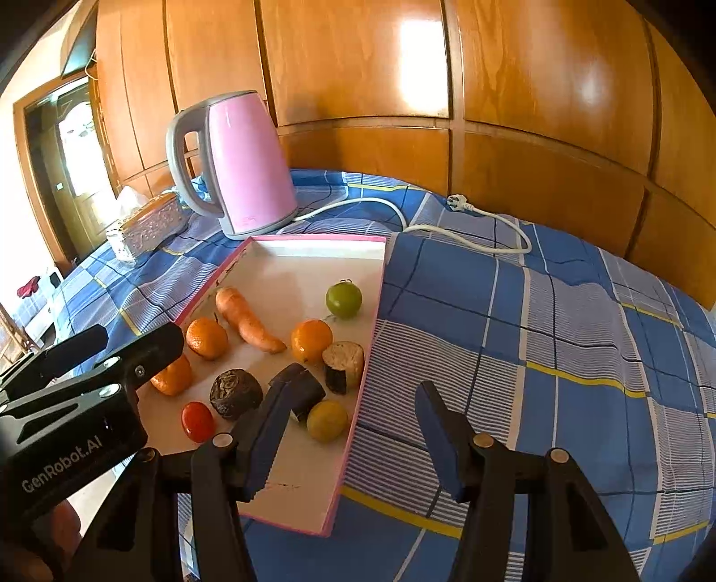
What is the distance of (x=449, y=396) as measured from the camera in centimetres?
19.1

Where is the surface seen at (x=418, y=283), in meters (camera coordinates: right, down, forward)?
(0.073, -0.032, 0.296)

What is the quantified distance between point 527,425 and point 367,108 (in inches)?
20.49

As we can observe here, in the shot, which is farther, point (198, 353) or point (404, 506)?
point (198, 353)

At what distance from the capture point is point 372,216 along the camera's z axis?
15.58 inches

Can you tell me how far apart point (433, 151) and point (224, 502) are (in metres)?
0.514

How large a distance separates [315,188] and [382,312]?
383 millimetres

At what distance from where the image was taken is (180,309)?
0.973ft

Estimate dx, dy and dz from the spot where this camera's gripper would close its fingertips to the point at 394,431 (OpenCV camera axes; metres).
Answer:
(0.028, 0.045, 0.045)

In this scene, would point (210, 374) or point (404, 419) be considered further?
point (210, 374)

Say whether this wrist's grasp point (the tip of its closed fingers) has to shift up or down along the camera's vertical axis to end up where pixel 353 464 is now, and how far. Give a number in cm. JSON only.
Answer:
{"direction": "down", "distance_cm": 6.1}

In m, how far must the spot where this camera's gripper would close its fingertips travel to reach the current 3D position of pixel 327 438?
0.060

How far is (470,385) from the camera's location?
0.652ft

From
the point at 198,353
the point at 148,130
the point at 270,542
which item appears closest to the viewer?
the point at 270,542

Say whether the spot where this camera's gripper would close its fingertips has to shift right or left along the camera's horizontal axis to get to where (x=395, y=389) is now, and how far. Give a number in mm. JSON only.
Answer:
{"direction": "right", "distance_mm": 32}

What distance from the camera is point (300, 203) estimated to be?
1.625 ft

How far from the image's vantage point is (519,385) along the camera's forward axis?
0.191 metres

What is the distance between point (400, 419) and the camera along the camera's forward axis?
181 mm

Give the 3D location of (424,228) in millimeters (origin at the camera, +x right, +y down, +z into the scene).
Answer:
(92, -106, 327)

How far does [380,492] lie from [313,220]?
14.98 inches

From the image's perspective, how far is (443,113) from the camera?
1.148 ft

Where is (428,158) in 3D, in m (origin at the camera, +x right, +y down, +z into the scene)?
(0.135, -0.272, 0.419)

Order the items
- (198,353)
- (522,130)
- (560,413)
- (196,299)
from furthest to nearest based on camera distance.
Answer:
(522,130)
(196,299)
(198,353)
(560,413)

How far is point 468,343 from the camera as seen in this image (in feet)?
0.757

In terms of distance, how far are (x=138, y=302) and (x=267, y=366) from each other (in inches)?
10.66

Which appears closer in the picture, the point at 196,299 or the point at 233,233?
the point at 196,299

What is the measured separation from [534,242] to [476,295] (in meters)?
0.186
